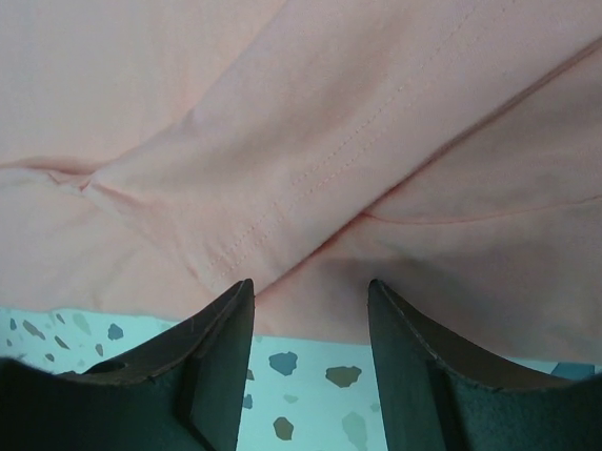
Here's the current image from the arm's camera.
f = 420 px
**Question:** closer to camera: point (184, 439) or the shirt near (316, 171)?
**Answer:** point (184, 439)

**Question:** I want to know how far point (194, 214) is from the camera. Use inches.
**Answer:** approx. 8.0 inches

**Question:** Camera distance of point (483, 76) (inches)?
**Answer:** approx. 4.9 inches

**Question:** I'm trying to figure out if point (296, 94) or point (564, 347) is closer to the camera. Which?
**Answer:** point (564, 347)

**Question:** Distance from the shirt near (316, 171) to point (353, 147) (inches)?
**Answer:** approx. 0.7 inches

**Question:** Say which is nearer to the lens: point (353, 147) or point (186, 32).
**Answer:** point (353, 147)

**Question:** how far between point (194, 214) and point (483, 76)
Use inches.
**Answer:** approx. 5.5 inches

